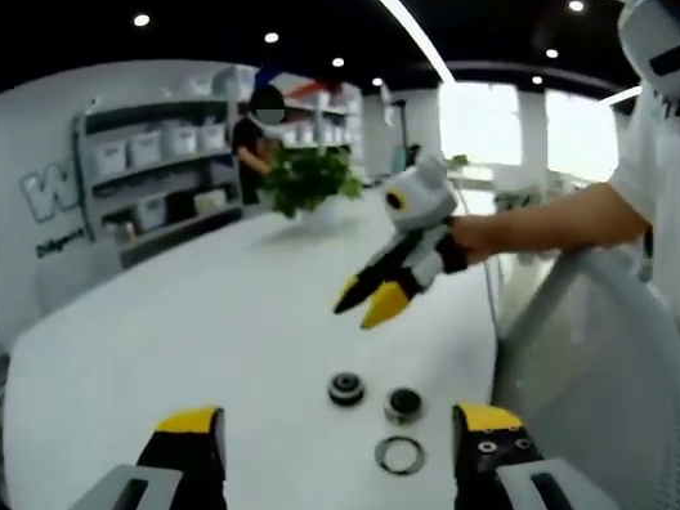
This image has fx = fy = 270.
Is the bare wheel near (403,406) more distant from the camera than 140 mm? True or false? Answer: True.
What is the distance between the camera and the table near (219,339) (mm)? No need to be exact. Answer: About 416 mm.
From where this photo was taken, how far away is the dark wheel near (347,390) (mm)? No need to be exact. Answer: About 279 mm.
